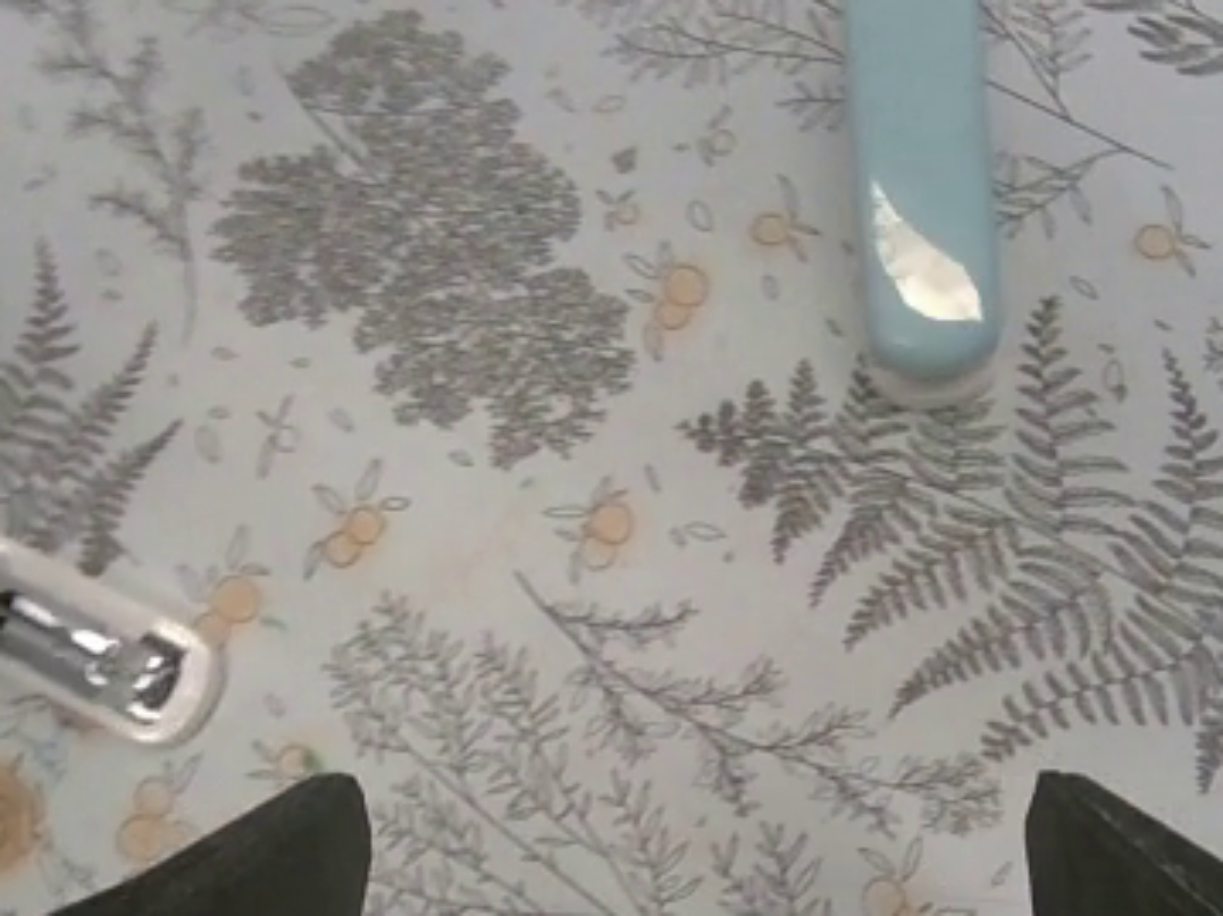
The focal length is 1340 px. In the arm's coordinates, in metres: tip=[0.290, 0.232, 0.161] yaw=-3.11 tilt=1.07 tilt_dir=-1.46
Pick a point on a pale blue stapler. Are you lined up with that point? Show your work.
Pale blue stapler: pixel (928, 240)
Going straight down, the gripper lands at: (810, 845)
Offset right in the picture ≈ 0.030 m
Offset up in the picture ≈ 0.119 m
Picture right, in the arm's axes = (cos(yaw), sin(yaw)) = (cos(-3.11), sin(-3.11)) = (-1.000, -0.032)
Picture up, in the arm's axes = (-sin(yaw), cos(yaw)) = (0.032, -1.000)
Move = offset right × picture right + offset up × picture up = 0.030 × (-1.000, -0.032) + 0.119 × (0.032, -1.000) = (-0.026, -0.120) m
Target = tip + move = (0.290, 0.232) + (-0.026, -0.120) = (0.264, 0.112) m
Length of the move = √((-0.026)² + (-0.120)²) = 0.123 m
Lined up (within 0.02 m)? 0.123 ≥ 0.02, so no
